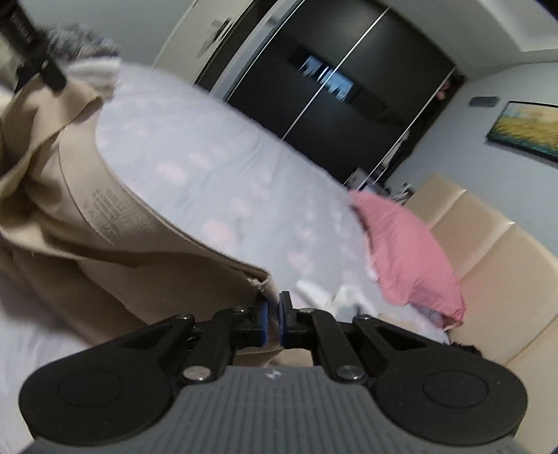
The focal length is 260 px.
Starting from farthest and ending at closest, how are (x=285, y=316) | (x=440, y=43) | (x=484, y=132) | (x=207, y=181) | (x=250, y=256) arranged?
(x=440, y=43)
(x=484, y=132)
(x=207, y=181)
(x=250, y=256)
(x=285, y=316)

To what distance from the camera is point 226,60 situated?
2189 millimetres

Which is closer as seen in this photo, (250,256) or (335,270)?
(250,256)

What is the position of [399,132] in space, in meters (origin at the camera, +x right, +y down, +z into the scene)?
(1.280, -1.052, 2.331)

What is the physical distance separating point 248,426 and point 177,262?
11.1 centimetres

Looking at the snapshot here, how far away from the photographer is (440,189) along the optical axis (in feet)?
4.68

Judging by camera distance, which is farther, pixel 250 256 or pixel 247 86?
pixel 247 86

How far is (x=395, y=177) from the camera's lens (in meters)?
2.45

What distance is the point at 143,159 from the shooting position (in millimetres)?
475

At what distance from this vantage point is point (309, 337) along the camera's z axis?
90 millimetres

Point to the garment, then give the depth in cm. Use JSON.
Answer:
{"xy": [115, 217], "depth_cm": 12.4}

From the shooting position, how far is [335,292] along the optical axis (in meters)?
0.56

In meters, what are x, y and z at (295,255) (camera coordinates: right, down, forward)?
(0.045, 0.046, 0.576)

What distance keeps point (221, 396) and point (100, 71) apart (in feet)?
2.53

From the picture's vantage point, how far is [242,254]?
1.490 feet

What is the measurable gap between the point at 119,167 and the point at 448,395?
0.51 m

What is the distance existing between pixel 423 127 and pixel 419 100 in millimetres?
296

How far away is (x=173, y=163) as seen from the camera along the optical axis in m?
0.54
